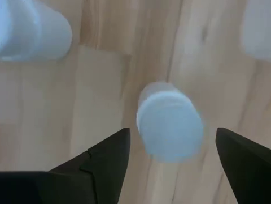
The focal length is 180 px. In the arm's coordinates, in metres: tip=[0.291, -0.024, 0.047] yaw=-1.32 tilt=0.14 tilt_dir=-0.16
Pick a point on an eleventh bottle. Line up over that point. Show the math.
Eleventh bottle: at (169, 120)
Spot straight below the gripper: (174, 134)
Error right in the picture ~ -0.004 m
Error up in the picture ~ 0.012 m
Picture right, in the arm's axes = (cos(yaw), sin(yaw)) = (cos(-1.32), sin(-1.32)) = (0.248, -0.969)
Picture up, in the arm's axes = (-sin(yaw), cos(yaw)) = (0.969, 0.248)
Move = error right * picture right + error up * picture up = -0.004 * (0.248, -0.969) + 0.012 * (0.969, 0.248) = (0.011, 0.007) m
New position = tip + move = (0.291, -0.024) + (0.011, 0.007) = (0.302, -0.017) m
Distance to move = sqrt(0.011**2 + 0.007**2) = 0.013 m
Lined up before the move (within 0.02 m)? 0.013 < 0.02, so yes
